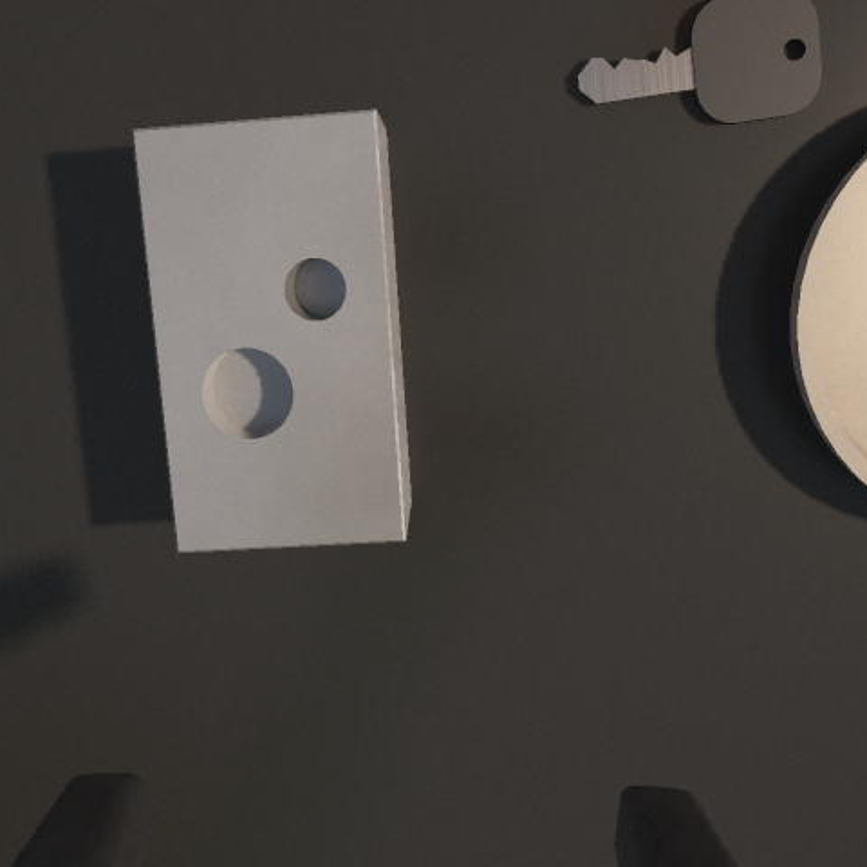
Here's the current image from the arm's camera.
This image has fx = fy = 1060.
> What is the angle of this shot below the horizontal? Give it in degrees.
80 degrees
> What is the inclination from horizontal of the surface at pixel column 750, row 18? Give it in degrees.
0 degrees
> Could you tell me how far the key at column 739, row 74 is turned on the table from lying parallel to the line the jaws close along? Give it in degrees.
9 degrees
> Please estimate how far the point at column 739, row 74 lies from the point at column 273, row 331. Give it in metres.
0.10 m
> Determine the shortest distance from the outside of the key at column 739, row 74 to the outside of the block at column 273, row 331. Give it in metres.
0.04 m
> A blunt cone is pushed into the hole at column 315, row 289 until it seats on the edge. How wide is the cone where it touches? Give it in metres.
0.01 m
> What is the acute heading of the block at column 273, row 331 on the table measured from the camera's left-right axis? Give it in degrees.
86 degrees
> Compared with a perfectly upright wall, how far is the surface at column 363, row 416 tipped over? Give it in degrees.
90 degrees
